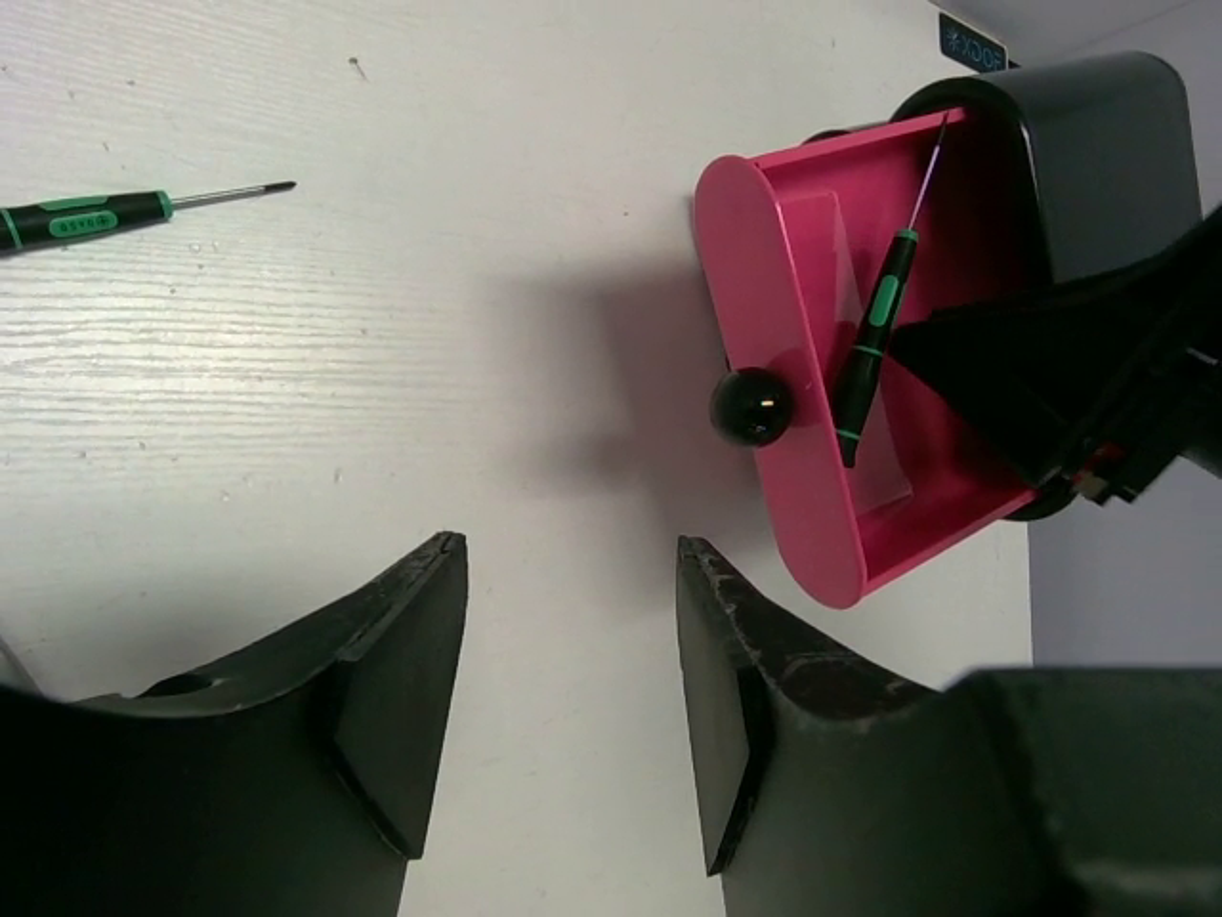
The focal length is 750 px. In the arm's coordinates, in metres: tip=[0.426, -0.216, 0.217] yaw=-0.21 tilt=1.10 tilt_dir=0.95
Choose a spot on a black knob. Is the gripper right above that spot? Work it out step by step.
Black knob: pixel (753, 402)
Spot straight below the gripper: (293, 534)
Offset right in the image ~ 0.116 m
Offset up in the image ~ 0.048 m
Image right, in the arm's axes = (cos(yaw), sin(yaw)) = (cos(-0.21), sin(-0.21)) = (0.978, -0.208)
Image up, in the arm's axes = (-sin(yaw), cos(yaw)) = (0.208, 0.978)
Move = offset right * image right + offset up * image up = 0.116 * (0.978, -0.208) + 0.048 * (0.208, 0.978) = (0.123, 0.023) m
Goal = tip + move = (0.426, -0.216) + (0.123, 0.023) = (0.549, -0.193) m
Length of the move = sqrt(0.123**2 + 0.023**2) = 0.125 m
Lined up (within 0.02 m)? 0.125 >= 0.02, so no
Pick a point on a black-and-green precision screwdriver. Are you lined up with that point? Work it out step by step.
Black-and-green precision screwdriver: pixel (79, 218)
Spot straight below the gripper: (293, 534)
Offset right in the image ~ -0.078 m
Offset up in the image ~ 0.109 m
Image right, in the arm's axes = (cos(yaw), sin(yaw)) = (cos(-0.21), sin(-0.21)) = (0.978, -0.208)
Image up, in the arm's axes = (-sin(yaw), cos(yaw)) = (0.208, 0.978)
Move = offset right * image right + offset up * image up = -0.078 * (0.978, -0.208) + 0.109 * (0.208, 0.978) = (-0.054, 0.123) m
Goal = tip + move = (0.426, -0.216) + (-0.054, 0.123) = (0.372, -0.093) m
Length of the move = sqrt((-0.054)**2 + 0.123**2) = 0.134 m
Lined up (within 0.02 m)? 0.134 >= 0.02, so no
